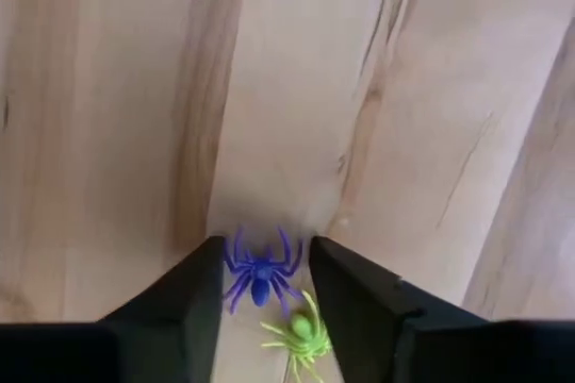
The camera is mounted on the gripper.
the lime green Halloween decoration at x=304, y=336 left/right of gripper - right
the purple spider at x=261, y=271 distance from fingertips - 8 millimetres
